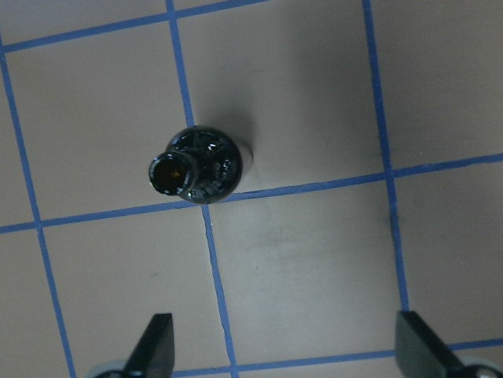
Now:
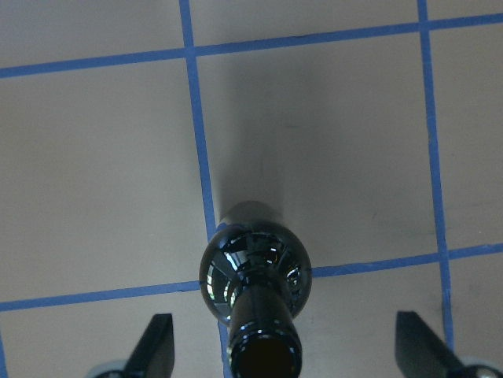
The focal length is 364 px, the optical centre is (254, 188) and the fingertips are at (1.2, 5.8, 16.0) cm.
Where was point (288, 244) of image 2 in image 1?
[226, 145]
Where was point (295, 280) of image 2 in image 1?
[226, 167]
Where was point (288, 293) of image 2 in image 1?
[215, 168]
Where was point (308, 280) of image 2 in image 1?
[238, 170]
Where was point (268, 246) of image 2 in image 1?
[209, 141]
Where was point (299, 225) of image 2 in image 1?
[265, 152]
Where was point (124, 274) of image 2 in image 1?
[132, 196]
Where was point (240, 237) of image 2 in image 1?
[190, 134]
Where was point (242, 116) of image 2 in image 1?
[215, 64]
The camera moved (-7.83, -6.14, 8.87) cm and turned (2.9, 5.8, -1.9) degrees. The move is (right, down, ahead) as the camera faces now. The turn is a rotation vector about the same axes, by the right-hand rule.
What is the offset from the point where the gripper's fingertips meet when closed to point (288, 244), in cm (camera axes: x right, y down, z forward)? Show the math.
Same point in image 1: (226, 145)
Lens distortion: small
Corrected for the turn = (226, 145) rotated by (-2.9, -5.8, 1.9) degrees = (190, 162)
Parallax in x = 190 - 288 = -98 px
Pixels from centre = 190 - 254 = -64 px
Depth = (focal length * move right - pixels from centre * move ahead) / parallax = (364 * (-7.83) - (-64) * 8.87) / (-98) = (-2850.12 - (-567.68)) / (-98) = -2282.44 / (-98) = 23.3 cm
Right of the camera = (x - centre x) * depth / focal length = (288 - 254) * 23.3 / 364 = 2.2 cm
Down from the camera = (y - centre y) * depth / focal length = (244 - 188) * 23.3 / 364 = 3.6 cm
From the fingertips = (right, down, depth) - fingertips = (2.2, 3.6, 23.3) - (1.2, 5.8, 16.0) = (1.0, -2.2, 7.3) cm
Would closing now pinch that exact spot? no
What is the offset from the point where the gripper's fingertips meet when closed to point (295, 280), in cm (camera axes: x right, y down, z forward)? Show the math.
Same point in image 1: (226, 167)
Lens distortion: small
Corrected for the turn = (226, 167) rotated by (-2.9, -5.8, 1.9) degrees = (189, 184)
Parallax in x = 189 - 295 = -106 px
Pixels from centre = 189 - 254 = -65 px
Depth = (focal length * move right - pixels from centre * move ahead) / parallax = (364 * (-7.83) - (-65) * 8.87) / (-106) = (-2850.12 - (-576.55)) / (-106) = -2273.57 / (-106) = 21.4 cm
Right of the camera = (x - centre x) * depth / focal length = (295 - 254) * 21.4 / 364 = 2.4 cm
Down from the camera = (y - centre y) * depth / focal length = (280 - 188) * 21.4 / 364 = 5.4 cm
From the fingertips = (right, down, depth) - fingertips = (2.4, 5.4, 21.4) - (1.2, 5.8, 16.0) = (1.2, -0.4, 5.4) cm
Would closing now pinch that exact spot? no
